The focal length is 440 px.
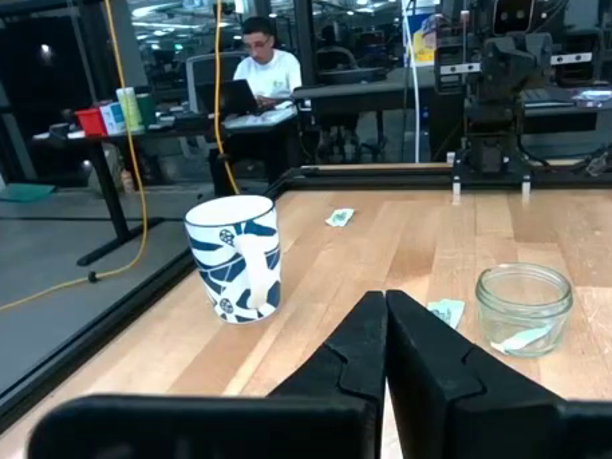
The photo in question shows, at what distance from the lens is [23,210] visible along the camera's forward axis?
4.331 meters

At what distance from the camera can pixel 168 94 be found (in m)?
3.495

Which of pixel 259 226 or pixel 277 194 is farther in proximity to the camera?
pixel 277 194

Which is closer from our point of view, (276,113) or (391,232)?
(391,232)

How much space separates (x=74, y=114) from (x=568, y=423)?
9.255 feet

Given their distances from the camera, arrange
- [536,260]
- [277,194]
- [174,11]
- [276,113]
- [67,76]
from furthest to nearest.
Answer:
[67,76], [174,11], [276,113], [277,194], [536,260]

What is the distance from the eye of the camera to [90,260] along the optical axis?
294.1cm

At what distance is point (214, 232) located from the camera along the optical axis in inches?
14.96

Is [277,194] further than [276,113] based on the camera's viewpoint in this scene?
No

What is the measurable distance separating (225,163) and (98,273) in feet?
3.955

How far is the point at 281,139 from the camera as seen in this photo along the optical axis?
7.196 ft

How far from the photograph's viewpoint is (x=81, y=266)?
9.524 ft

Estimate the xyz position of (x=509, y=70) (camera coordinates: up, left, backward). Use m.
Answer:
(0.180, -0.230, -0.475)

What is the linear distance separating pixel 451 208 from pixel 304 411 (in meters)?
0.651

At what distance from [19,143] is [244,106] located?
3.229 metres

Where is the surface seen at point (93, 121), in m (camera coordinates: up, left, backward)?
(0.588, 1.149, -2.433)

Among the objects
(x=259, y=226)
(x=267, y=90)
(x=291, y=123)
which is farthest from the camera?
(x=267, y=90)

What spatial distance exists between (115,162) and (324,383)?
3803 mm

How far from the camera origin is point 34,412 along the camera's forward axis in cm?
34.7

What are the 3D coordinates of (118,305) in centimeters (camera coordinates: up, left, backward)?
(-8.0, 19.5, -46.5)

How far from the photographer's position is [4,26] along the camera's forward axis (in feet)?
13.162

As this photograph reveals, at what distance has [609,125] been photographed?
929mm

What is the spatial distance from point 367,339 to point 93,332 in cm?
41.0
